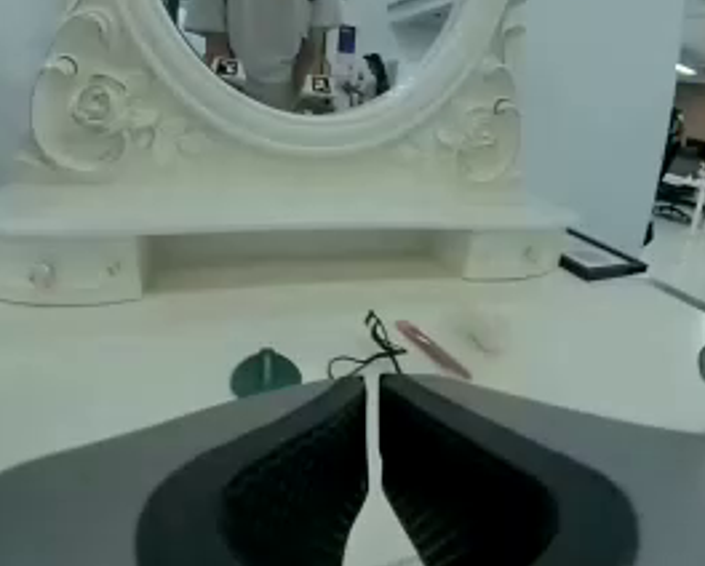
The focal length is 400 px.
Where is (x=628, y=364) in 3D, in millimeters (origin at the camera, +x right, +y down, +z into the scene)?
(275, 93, 369)

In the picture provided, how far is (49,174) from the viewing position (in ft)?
1.289

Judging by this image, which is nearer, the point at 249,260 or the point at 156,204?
the point at 156,204

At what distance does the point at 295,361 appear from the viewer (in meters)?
0.347

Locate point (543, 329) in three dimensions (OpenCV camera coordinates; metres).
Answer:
(0.207, 0.057, 0.425)

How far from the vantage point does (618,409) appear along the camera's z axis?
31.0cm

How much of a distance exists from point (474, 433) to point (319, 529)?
0.043 meters

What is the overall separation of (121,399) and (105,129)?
0.956 ft

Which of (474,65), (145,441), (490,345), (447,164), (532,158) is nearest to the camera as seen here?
(145,441)

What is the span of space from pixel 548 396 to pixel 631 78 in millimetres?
751

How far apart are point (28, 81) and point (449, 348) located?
0.561 metres

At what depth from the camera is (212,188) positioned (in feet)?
1.524

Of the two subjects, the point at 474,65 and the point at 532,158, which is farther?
the point at 532,158

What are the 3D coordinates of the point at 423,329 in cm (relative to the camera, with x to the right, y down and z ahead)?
(7.1, 4.8, 41.0)

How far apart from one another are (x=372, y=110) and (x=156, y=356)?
1.226ft

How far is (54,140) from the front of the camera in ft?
1.238

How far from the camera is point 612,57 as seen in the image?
2.058 ft

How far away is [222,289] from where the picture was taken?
0.439m

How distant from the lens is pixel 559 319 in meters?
0.446

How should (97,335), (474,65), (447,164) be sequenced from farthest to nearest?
1. (447,164)
2. (474,65)
3. (97,335)

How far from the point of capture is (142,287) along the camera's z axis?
0.401 meters

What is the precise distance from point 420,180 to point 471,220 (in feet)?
0.407

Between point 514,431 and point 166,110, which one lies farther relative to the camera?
point 166,110
